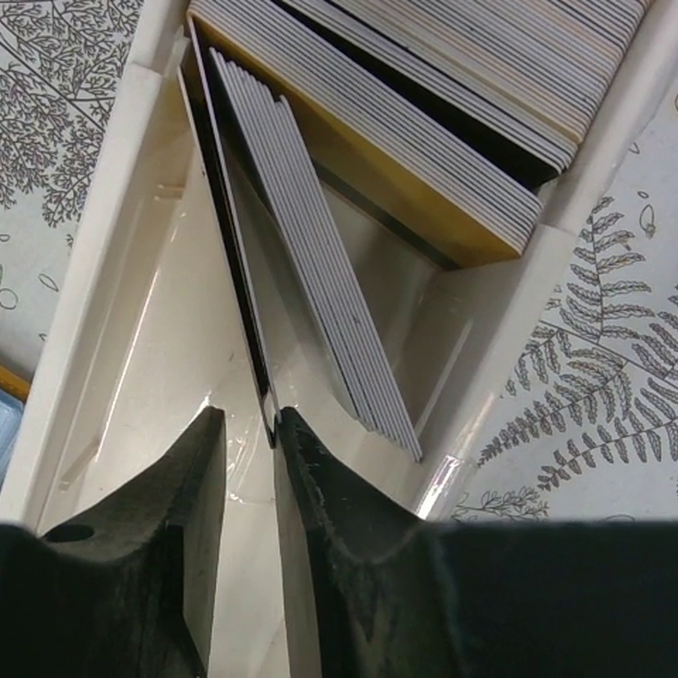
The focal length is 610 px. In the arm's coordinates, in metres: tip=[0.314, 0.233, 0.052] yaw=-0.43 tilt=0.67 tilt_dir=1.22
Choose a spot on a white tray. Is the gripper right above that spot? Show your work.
White tray: pixel (143, 353)
Where the gripper would land: (259, 374)
Offset right in the image ≈ -0.037 m
Offset up in the image ≈ 0.006 m
Image right, in the arm's axes = (cos(yaw), sin(yaw)) = (cos(-0.43), sin(-0.43)) = (0.909, -0.417)
Image up, in the arm's axes = (-sin(yaw), cos(yaw)) = (0.417, 0.909)
Move = offset right × image right + offset up × image up = -0.037 × (0.909, -0.417) + 0.006 × (0.417, 0.909) = (-0.031, 0.021) m
Goal = tip + move = (0.314, 0.233) + (-0.031, 0.021) = (0.283, 0.254) m
Length of the move = √((-0.031)² + 0.021²) = 0.037 m
Lined up (within 0.02 m)? 0.037 ≥ 0.02, so no
